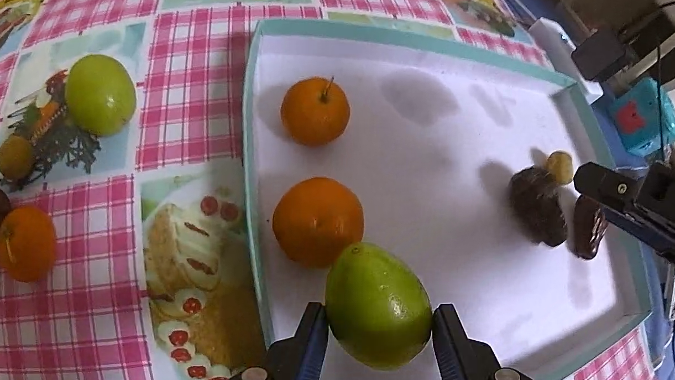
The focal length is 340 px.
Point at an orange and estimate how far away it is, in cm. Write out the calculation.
Position in the image: (319, 215)
Opposite edges: (282, 249), (352, 192)
Apparent size = √((352 − 282)² + (249 − 192)²) = 90 px
Real size ≈ 3.8 cm
Distance from the camera = focal length × real size ÷ apparent size = 340 × 3.8 ÷ 90 = 14.4 cm
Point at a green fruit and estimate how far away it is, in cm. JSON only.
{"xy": [377, 306], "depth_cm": 10.4}
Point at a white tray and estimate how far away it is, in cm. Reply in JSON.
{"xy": [448, 118], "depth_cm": 22.4}
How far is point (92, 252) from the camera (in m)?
0.122
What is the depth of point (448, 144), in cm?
21.5
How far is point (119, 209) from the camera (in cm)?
13.4
